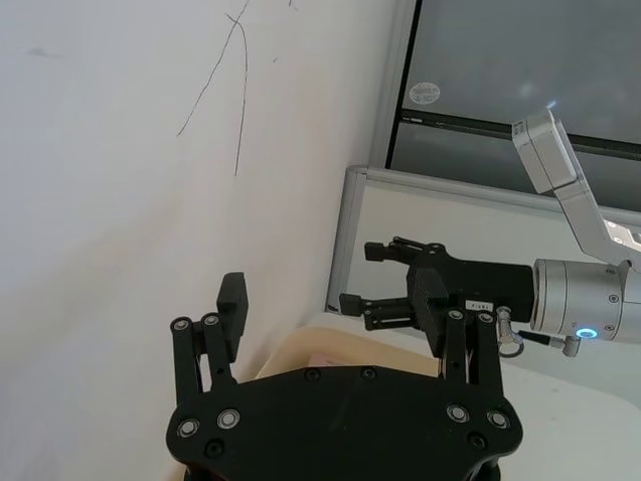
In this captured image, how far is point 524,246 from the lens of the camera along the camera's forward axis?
2.604ft

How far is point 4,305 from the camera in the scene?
143 mm

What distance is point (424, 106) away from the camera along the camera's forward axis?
1243 mm

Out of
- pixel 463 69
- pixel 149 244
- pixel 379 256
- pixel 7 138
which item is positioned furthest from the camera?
pixel 463 69

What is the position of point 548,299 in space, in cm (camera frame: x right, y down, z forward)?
(16.7, 4.3, 28.7)

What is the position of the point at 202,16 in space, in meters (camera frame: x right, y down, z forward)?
(-0.064, -0.121, 0.211)

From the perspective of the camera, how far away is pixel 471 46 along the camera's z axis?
1.136 meters

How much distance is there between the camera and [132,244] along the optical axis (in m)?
0.206

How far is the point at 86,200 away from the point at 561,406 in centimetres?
87.2

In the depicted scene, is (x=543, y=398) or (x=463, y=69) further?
(x=463, y=69)

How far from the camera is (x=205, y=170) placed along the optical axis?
25.9cm

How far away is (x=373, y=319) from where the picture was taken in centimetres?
31.0

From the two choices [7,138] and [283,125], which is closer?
[7,138]

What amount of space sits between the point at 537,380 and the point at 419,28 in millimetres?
986

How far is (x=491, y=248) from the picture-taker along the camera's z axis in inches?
31.71

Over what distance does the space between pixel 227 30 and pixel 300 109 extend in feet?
0.603

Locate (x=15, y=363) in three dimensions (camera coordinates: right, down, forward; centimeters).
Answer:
(-11.9, 4.8, 15.4)

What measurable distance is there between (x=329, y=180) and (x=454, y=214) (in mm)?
303

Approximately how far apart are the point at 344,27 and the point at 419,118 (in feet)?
2.684

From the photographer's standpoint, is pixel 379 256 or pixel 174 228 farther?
pixel 379 256

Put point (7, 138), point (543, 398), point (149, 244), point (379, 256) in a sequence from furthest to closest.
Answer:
point (543, 398)
point (379, 256)
point (149, 244)
point (7, 138)

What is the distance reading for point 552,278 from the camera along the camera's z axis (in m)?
0.291

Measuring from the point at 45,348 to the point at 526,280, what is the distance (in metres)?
0.304
